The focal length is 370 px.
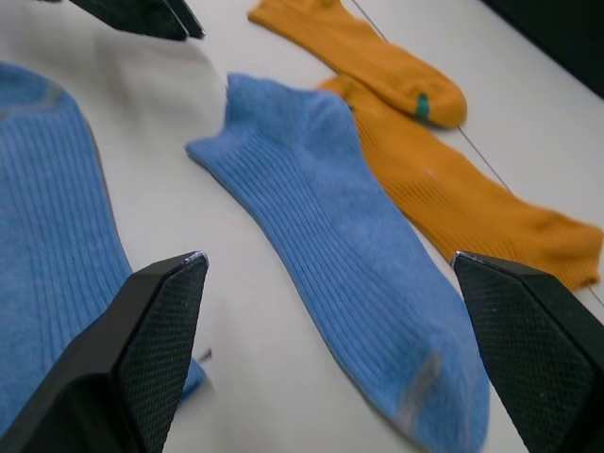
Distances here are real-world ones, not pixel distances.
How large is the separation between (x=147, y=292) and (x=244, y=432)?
95mm

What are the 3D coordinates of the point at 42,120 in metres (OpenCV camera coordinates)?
(-0.133, -0.055, 0.186)

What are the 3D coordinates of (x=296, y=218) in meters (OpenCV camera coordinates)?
(-0.003, -0.004, 0.197)

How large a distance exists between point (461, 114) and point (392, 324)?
0.183m

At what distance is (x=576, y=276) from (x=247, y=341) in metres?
0.188

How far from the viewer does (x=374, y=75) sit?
281 mm

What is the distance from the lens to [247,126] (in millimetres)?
220

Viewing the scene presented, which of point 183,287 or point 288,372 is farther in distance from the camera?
point 288,372

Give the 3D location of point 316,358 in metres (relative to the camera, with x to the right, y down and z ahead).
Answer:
(0.006, 0.058, 0.162)

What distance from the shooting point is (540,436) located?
68mm

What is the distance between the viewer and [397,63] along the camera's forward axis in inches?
11.66

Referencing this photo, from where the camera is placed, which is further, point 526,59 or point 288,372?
point 526,59

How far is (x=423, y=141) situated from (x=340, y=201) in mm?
89

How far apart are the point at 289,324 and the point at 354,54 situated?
227 mm

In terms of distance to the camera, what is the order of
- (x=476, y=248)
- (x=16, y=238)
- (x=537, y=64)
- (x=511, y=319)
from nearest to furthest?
(x=511, y=319), (x=16, y=238), (x=476, y=248), (x=537, y=64)

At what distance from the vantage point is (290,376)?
0.155 metres

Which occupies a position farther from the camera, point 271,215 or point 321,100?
point 321,100

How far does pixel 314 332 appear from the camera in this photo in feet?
0.552

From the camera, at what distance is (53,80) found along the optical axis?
0.209m

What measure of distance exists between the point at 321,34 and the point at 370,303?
23.1 cm

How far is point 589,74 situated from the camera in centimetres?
36.5

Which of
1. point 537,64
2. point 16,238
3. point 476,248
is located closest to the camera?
point 16,238

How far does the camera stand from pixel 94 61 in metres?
0.227
